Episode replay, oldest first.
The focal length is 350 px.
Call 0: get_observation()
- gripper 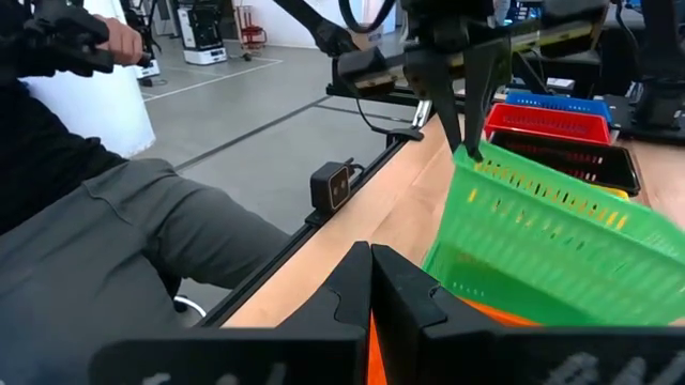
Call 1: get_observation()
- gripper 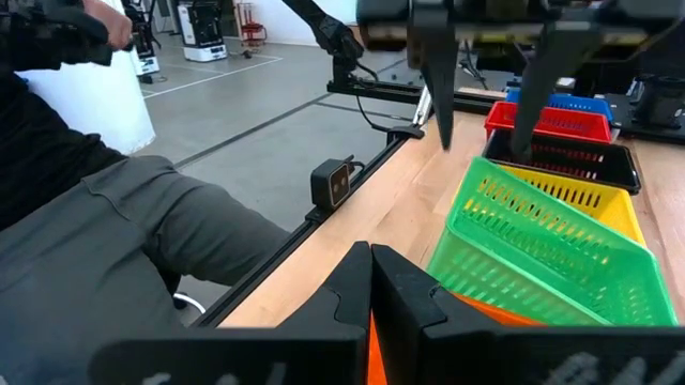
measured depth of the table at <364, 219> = 0.41 m.
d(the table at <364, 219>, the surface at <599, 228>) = 0.22 m.
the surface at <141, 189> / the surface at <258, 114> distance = 2.35 m.
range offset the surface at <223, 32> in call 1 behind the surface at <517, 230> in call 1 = 4.53 m.
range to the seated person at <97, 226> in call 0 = 0.58 m.
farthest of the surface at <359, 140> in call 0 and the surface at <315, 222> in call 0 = The surface at <359, 140> in call 0.
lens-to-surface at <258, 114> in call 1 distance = 2.89 m.
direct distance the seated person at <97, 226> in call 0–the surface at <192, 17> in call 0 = 4.44 m.
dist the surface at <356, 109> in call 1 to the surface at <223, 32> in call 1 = 3.00 m.
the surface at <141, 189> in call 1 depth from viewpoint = 0.66 m.
